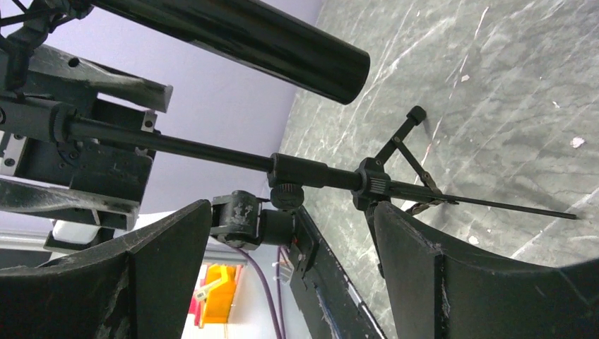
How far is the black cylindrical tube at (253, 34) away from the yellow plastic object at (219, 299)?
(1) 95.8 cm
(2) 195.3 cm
1

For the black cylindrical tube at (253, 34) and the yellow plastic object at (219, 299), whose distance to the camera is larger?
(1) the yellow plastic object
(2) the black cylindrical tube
1

